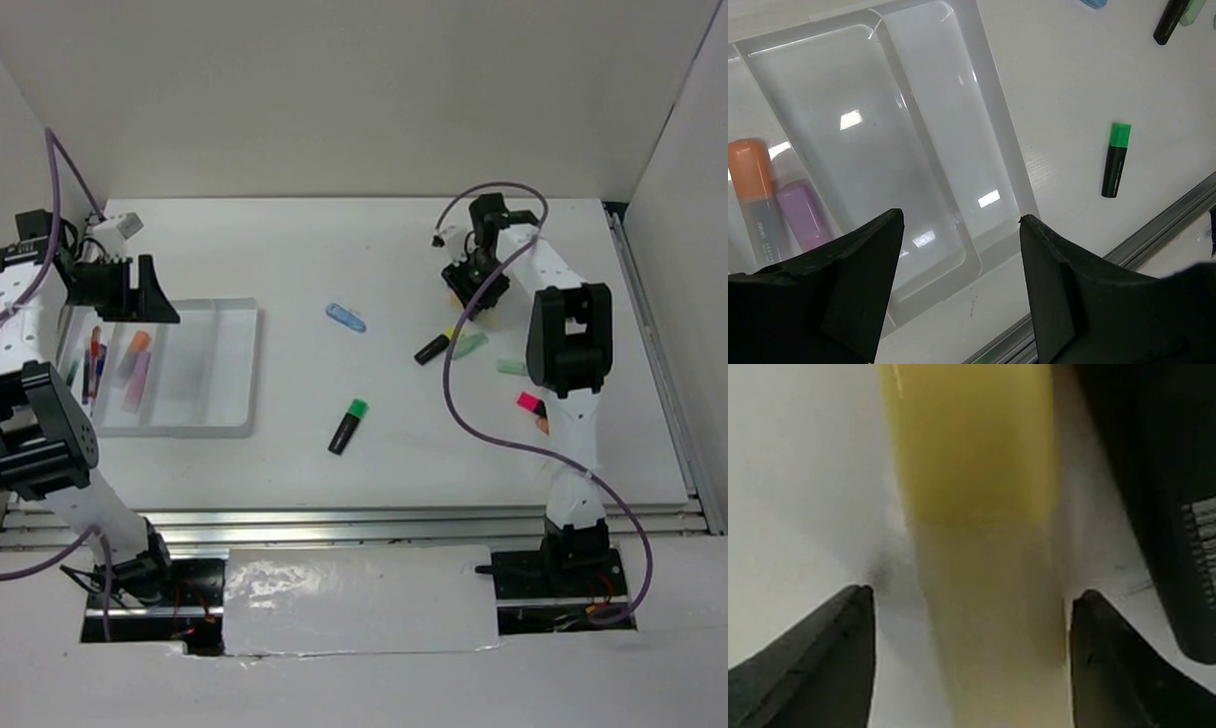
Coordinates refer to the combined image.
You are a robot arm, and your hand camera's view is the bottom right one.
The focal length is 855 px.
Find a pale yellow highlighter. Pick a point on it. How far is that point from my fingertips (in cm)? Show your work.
Where the fingertips would meet: at (969, 606), depth ≈ 14.9 cm
Pale yellow highlighter: at (969, 447), depth ≈ 11.8 cm
Ahead = object depth − fingertip depth = 11.8 − 14.9 = -3.1 cm
Right of the fingertips ≈ 0.1 cm
Down from the fingertips ≈ -2.6 cm
Distance = √(ahead² + right² + down²) = √((-3.1)² + 0.1² + (-2.6)²) = 4.0 cm
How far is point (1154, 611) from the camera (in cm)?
15.5
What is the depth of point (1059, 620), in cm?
14.3
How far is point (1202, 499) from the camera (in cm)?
12.7
